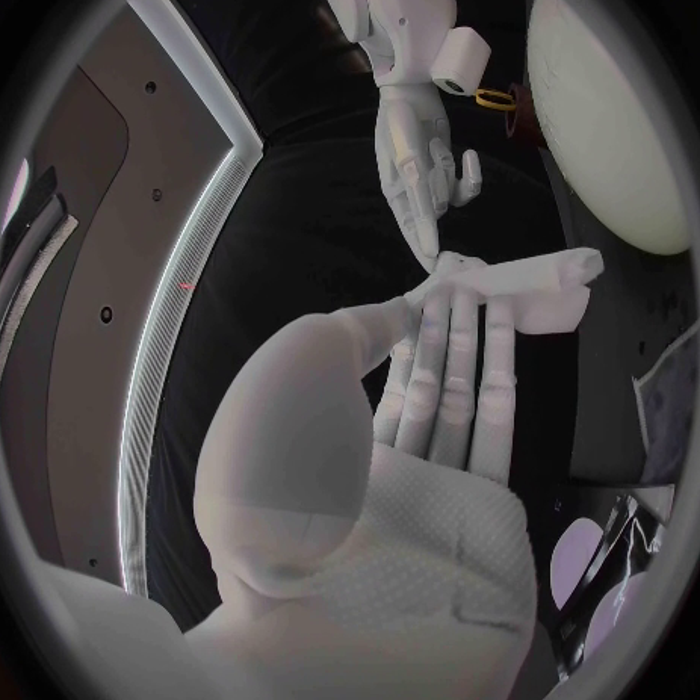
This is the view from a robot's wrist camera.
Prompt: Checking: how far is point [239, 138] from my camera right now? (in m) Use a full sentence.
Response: Point [239, 138] is at a depth of 1.010 meters.

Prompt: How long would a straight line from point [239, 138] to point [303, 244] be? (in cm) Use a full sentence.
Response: Point [239, 138] and point [303, 244] sit about 101.0 centimeters from each other.

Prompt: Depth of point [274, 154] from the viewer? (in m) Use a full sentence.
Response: The distance between the lens and point [274, 154] is 1.138 meters.

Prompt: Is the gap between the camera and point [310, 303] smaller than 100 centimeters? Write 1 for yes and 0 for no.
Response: 1

